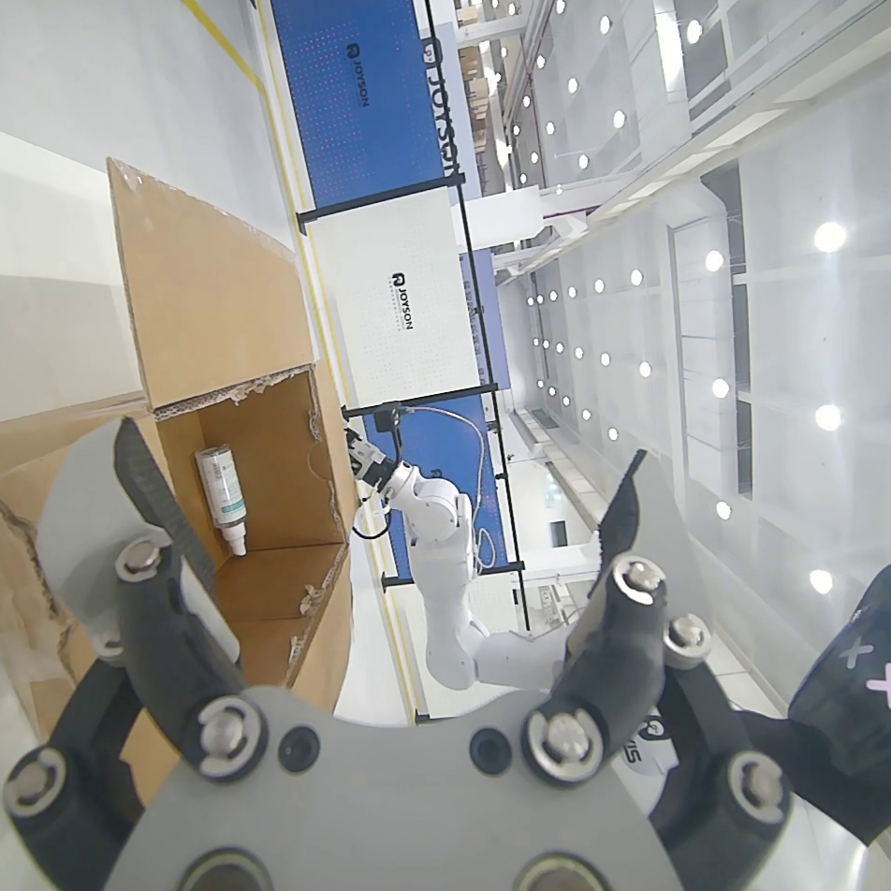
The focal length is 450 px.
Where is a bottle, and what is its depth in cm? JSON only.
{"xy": [215, 462], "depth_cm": 50.2}
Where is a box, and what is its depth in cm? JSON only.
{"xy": [227, 370], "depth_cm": 27.4}
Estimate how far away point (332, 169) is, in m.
2.93
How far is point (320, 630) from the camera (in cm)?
41.6
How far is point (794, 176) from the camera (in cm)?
372.1
